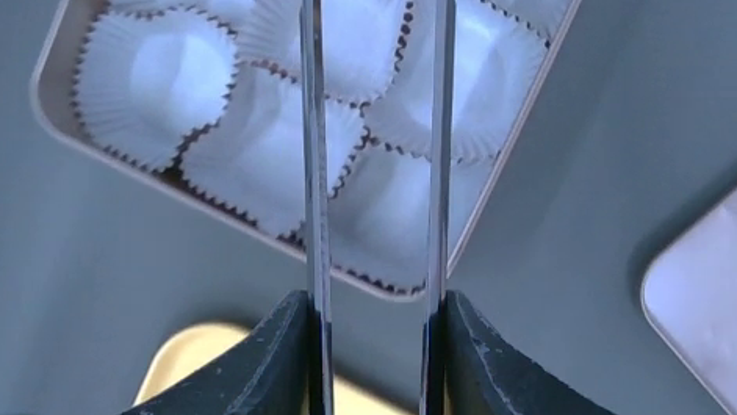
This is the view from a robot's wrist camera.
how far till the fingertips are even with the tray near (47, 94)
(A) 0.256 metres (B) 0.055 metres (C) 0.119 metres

C

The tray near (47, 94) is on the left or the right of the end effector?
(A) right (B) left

B

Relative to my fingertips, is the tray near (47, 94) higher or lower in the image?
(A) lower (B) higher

B

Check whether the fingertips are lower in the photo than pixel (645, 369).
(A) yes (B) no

B

